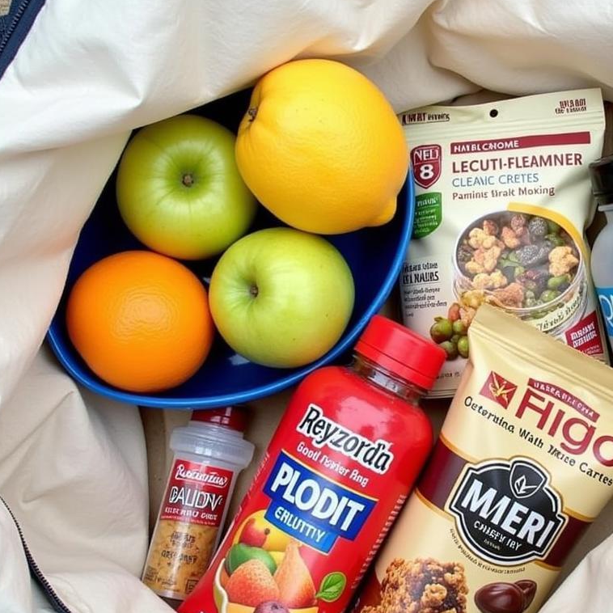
| width across the yellow lemon (centimeters) | 7.9 |
| width across the blue plastic bowl (centimeters) | 20.5 |
| width across the green apple seen at <183, 188> (centimeters) | 7.5 |
| the blue plastic bowl/the yellow lemon closer to camera | yellow lemon |
| the green apple seen at <183, 188> depth estimate (centimeters) | 72.0 |
| the beige snack pouch seen at <495, 510> camera distance (centimeters) | 70.2 |
| measured distance the yellow lemon seen at <323, 147> to the beige snack pouch seen at <495, 510> (centimeters) | 20.3 |
